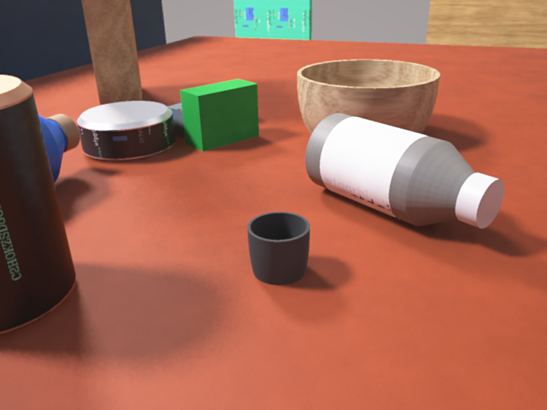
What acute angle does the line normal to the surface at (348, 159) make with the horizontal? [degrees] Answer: 22
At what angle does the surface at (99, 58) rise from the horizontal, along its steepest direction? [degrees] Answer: 90
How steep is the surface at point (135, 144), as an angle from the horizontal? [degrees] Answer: 90
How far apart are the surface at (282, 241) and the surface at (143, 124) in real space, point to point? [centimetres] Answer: 22.8
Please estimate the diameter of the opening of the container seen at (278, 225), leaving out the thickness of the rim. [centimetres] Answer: 3.1
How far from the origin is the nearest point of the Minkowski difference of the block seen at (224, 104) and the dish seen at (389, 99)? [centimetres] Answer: 3.9
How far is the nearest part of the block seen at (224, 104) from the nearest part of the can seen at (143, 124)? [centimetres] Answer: 0.9
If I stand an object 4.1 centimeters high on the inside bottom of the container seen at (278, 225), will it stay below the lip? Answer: No
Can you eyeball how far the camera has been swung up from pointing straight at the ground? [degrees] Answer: 64
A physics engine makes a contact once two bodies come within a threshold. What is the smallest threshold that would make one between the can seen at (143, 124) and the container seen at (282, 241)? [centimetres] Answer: 19.5
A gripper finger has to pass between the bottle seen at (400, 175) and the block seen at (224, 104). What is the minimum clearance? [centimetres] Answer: 13.2
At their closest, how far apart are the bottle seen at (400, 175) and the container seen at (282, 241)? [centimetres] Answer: 6.2
